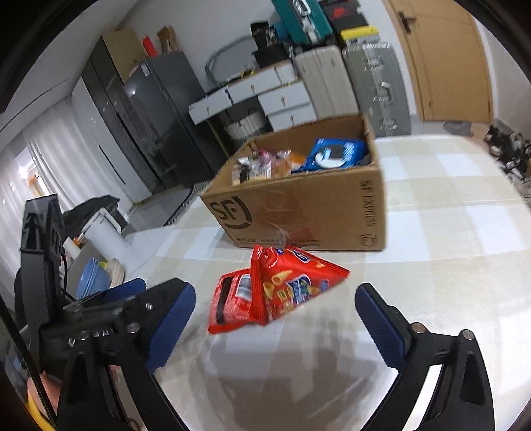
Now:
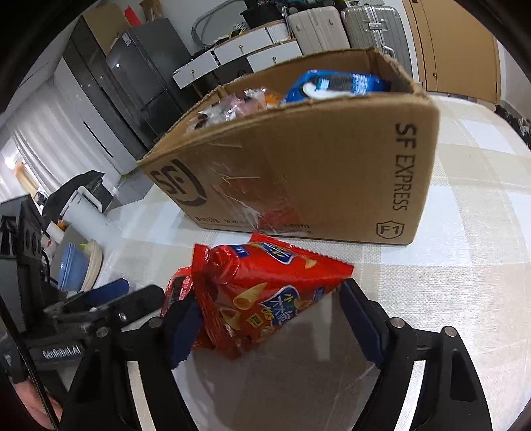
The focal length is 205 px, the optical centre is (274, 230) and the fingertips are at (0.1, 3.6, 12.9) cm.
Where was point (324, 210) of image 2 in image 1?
[327, 228]
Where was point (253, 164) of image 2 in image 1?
[287, 202]
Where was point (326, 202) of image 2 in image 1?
[328, 222]
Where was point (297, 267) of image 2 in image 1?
[311, 265]
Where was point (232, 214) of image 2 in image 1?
[267, 234]
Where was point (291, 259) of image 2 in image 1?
[308, 260]
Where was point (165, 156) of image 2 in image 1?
[228, 193]
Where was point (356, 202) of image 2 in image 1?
[345, 221]
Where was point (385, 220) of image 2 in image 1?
[364, 233]
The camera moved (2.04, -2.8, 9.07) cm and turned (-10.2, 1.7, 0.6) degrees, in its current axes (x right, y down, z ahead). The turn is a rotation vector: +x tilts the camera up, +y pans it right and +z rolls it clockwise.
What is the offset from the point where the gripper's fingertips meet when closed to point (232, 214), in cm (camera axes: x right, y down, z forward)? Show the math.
Match in image 1: (267, 234)
Lens distortion: small
Without the rotation = (267, 234) rotated by (10.2, -1.7, -0.6) degrees = (261, 197)
Disparity in x = 261 - 232 = 29 px
Pixels from centre = 261 - 274 = -13 px
Depth = (focal length * move right - pixels from centre * move ahead) / disparity = (205 * 2.04 - (-13) * 9.07) / 29 = (418.2 - (-117.91)) / 29 = 536.11 / 29 = 18.5 cm
Right of the camera = (x - centre x) * depth / focal length = (232 - 274) * 18.5 / 205 = -3.8 cm
Down from the camera = (y - centre y) * depth / focal length = (214 - 230) * 18.5 / 205 = -1.4 cm
From the fingertips = (right, down, depth) - fingertips = (-3.8, -1.4, 18.5) - (0.1, 3.6, 12.9) = (-3.9, -5.0, 5.6) cm
Between the fingers? no
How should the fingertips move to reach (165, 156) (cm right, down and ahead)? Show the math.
Match in image 1: (228, 193)
Lens distortion: too large to triangulate
Depth by eye ~ 12.8 cm
Right of the camera ~ -8.0 cm
Down from the camera ~ -5.4 cm
From the fingertips = (right, down, depth) - fingertips = (-8.0, -5.4, 12.8) - (0.1, 3.6, 12.9) = (-8.1, -9.0, -0.1) cm
Between the fingers? no
